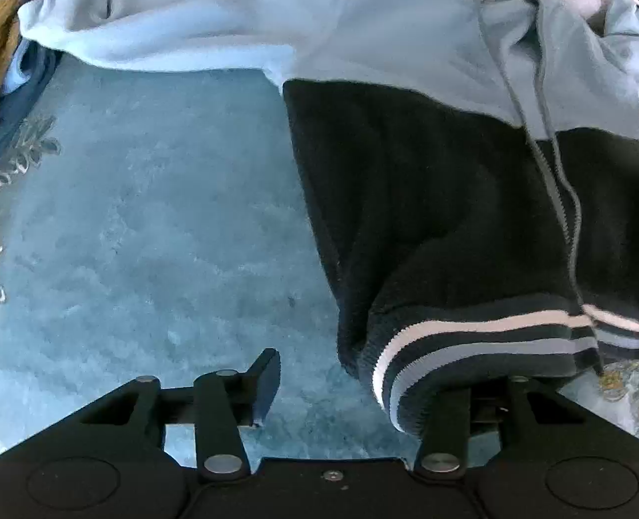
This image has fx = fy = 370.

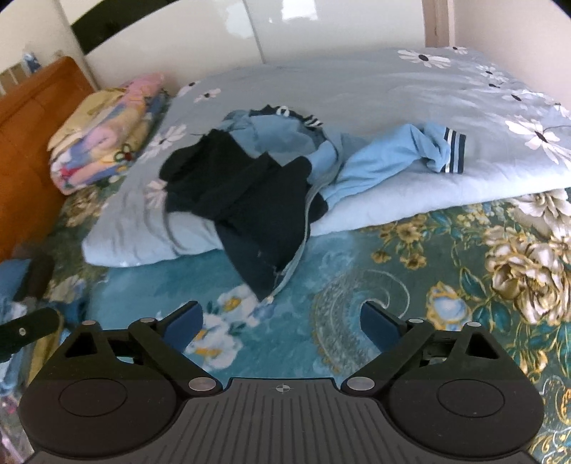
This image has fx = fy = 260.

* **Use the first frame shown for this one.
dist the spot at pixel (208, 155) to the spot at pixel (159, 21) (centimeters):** 15
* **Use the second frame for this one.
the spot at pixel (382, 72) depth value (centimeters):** 72
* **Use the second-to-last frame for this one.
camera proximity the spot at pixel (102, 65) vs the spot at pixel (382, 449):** spot at pixel (382, 449)
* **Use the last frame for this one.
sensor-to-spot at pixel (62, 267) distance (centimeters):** 60
